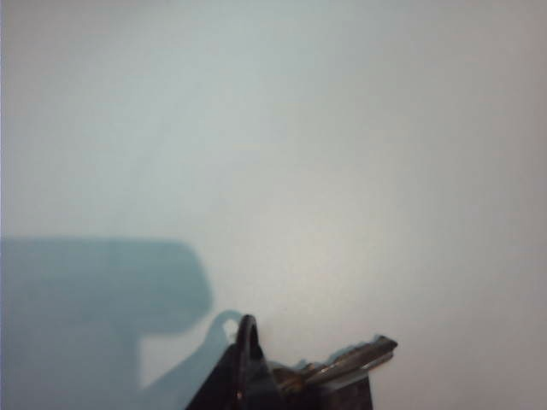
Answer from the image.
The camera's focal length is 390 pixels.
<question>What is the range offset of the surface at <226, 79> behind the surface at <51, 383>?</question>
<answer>approximately 0.025 m</answer>
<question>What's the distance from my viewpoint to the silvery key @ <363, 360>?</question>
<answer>approximately 0.117 m</answer>
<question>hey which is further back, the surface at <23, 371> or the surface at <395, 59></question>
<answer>the surface at <395, 59></answer>
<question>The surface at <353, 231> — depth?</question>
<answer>approximately 0.128 m</answer>
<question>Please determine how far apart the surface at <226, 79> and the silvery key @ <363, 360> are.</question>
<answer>approximately 0.101 m</answer>
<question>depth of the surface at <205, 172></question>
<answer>approximately 0.125 m</answer>
